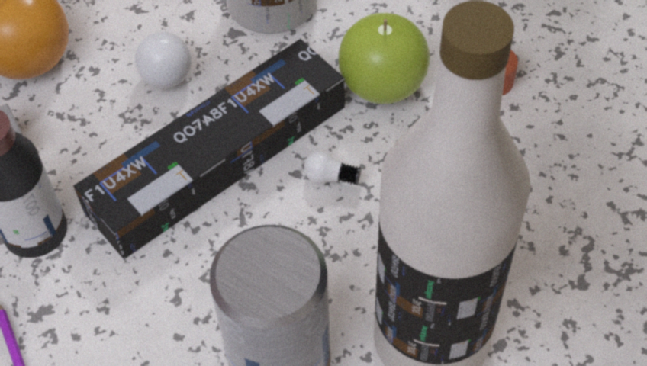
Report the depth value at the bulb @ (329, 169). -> 0.742m
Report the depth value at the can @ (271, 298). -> 0.571m
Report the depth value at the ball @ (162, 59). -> 0.777m
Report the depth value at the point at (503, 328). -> 0.692m
